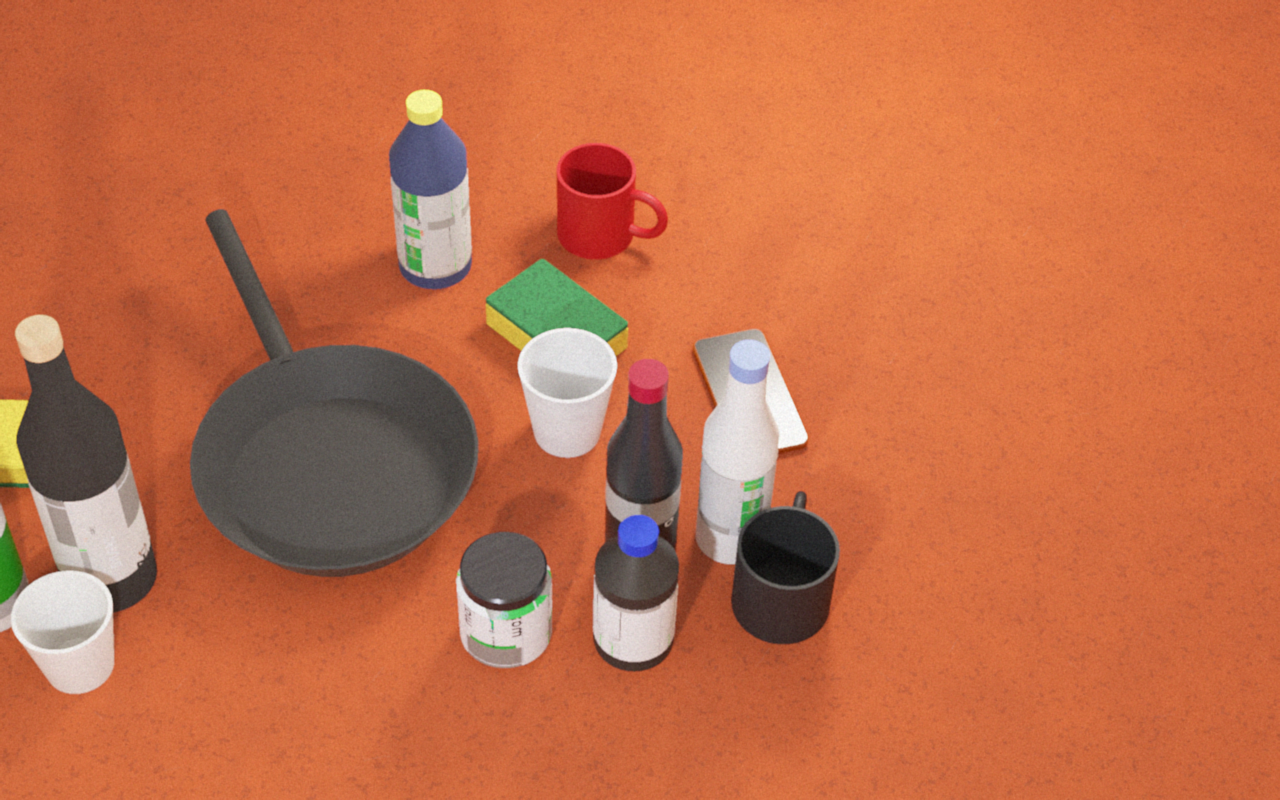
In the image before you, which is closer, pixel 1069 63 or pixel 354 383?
pixel 354 383

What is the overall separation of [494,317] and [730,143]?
0.340 meters

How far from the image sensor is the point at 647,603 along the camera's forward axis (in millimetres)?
1546

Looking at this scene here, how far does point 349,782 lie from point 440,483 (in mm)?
290

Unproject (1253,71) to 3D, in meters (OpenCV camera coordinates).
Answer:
(0.639, -0.342, 2.109)

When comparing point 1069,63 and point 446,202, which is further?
point 1069,63

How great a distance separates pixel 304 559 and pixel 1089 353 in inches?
28.79

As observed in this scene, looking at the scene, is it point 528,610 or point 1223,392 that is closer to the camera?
point 528,610

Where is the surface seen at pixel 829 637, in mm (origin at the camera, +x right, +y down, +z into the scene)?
(154, 193, 1644)

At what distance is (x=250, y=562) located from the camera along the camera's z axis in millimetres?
1676

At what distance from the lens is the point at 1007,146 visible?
202.5cm

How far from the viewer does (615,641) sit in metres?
1.591

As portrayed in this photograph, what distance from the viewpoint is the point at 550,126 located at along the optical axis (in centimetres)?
202.5

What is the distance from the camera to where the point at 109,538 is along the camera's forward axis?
1.570m

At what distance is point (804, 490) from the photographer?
174.0 centimetres

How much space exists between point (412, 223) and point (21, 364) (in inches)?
14.57

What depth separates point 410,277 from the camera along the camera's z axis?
1876 millimetres
